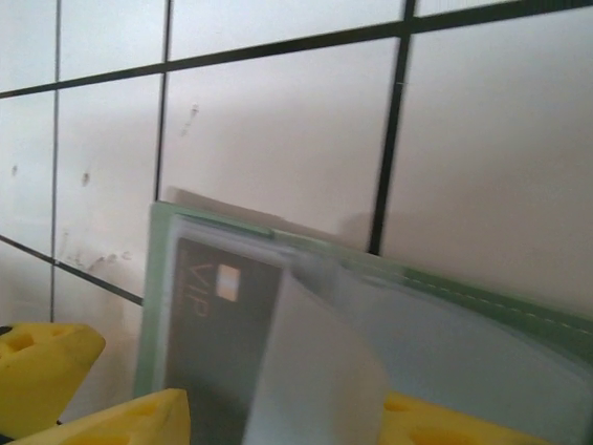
Prompt: fingertips to the black VIP credit card @ column 223, row 291, forward component along the approach axis only (centimetres)?
Response: approx. 5.1 cm

Prompt: Work out how much the end effector should move sideways and vertically to point at the black VIP credit card @ column 223, row 291. In centimetres, please.
Response: 1.3 cm to the left, 0.0 cm up

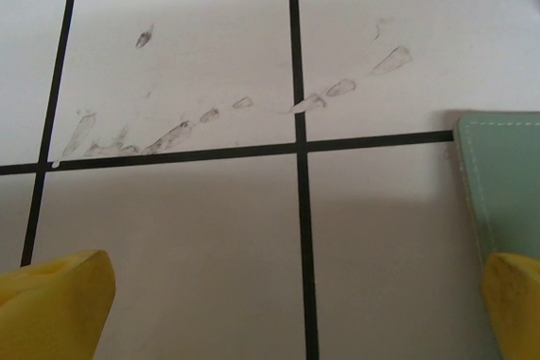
Prompt: fingertips to the pale green card holder @ column 527, row 163, forward component along the approach axis only (centimetres)?
Response: approx. 3.3 cm

Prompt: Work out how much the end effector should move sideways and vertically to point at the pale green card holder @ column 527, row 163. In centimetres, please.
Response: 7.3 cm to the right, 1.2 cm up

